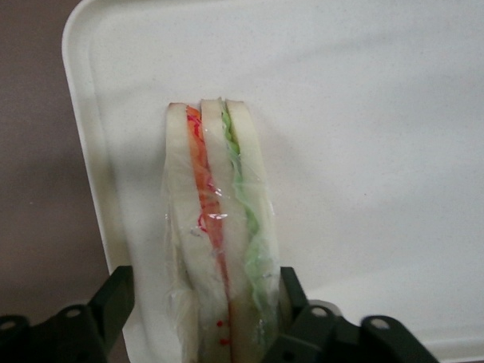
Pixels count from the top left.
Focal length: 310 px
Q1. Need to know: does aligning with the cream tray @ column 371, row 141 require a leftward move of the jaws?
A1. No

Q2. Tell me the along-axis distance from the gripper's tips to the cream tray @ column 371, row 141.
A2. 5cm

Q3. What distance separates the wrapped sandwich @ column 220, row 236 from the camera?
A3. 14cm

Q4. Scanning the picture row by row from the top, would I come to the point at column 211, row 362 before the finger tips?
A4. No

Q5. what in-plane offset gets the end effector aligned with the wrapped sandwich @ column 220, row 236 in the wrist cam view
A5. 1cm right, then 3cm up

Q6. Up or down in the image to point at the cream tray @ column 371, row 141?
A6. Up

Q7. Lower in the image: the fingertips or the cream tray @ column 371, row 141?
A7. The fingertips

